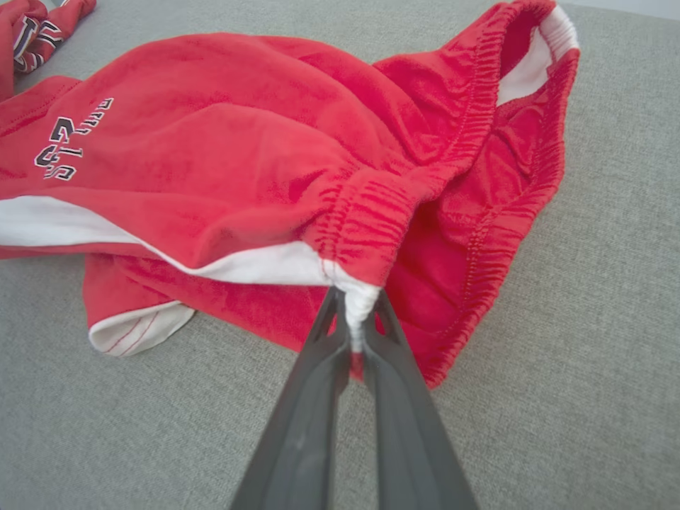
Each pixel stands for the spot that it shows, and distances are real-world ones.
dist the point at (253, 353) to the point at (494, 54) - 163 mm
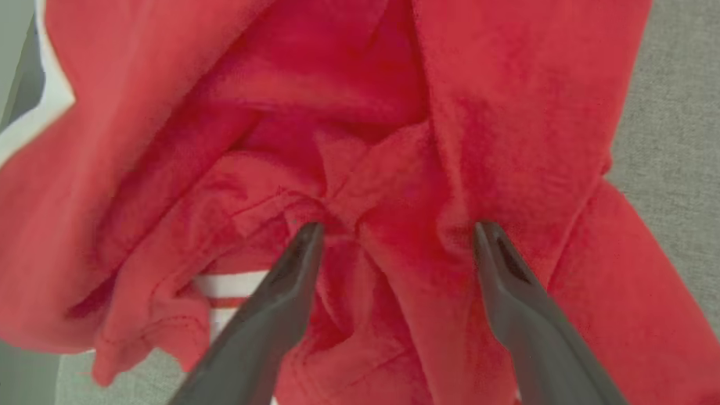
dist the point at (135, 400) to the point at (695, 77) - 237 mm
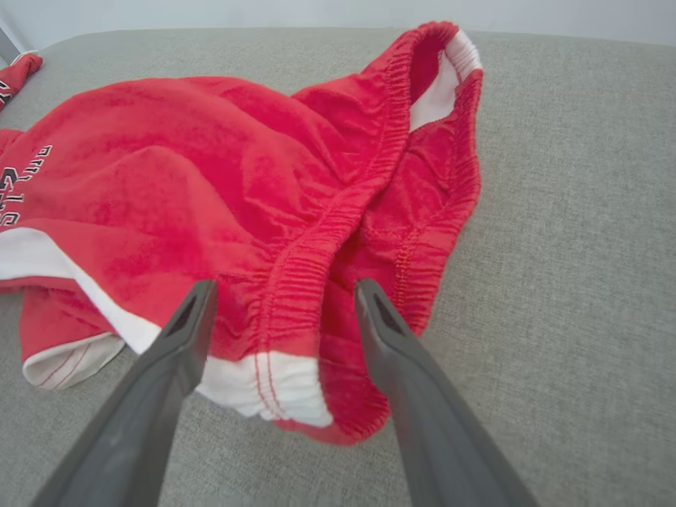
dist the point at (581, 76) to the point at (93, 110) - 300 mm
